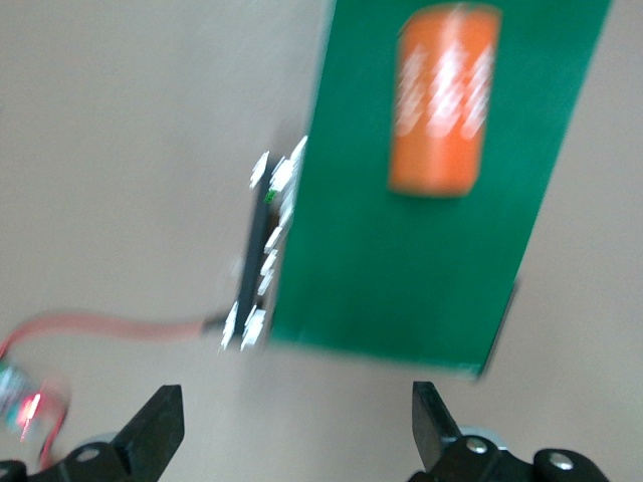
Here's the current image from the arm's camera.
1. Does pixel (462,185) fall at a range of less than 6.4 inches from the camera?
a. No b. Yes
a. No
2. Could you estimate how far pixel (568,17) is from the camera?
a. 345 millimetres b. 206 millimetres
b. 206 millimetres
